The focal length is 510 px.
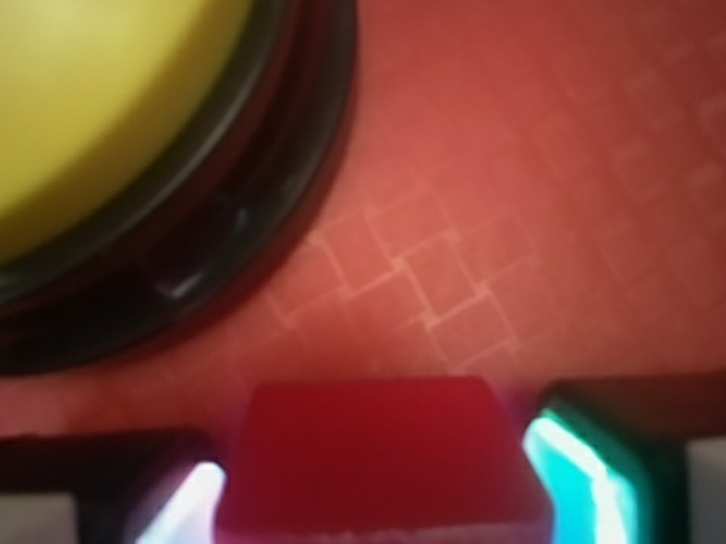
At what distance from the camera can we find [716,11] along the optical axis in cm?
8.7

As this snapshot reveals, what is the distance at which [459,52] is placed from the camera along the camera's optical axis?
87 mm

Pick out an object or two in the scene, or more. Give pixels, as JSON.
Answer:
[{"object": "wedge", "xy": [373, 494]}, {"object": "yellow-topped round button", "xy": [68, 60]}]

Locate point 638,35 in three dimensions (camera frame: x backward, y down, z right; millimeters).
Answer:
(-87, -43, 49)

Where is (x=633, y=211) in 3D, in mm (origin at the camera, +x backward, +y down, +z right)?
(-84, -10, 46)

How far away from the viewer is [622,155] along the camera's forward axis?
0.279 feet

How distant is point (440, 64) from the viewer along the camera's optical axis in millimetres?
86

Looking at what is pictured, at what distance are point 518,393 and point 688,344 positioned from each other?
1.21 inches

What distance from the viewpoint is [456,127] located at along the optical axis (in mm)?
86

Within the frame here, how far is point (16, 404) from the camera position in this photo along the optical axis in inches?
3.19

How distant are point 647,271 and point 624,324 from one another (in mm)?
10

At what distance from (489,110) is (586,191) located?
22mm

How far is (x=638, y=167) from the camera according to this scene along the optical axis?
0.278 ft

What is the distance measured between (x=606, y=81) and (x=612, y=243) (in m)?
0.029

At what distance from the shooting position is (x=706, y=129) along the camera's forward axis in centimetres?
8.5
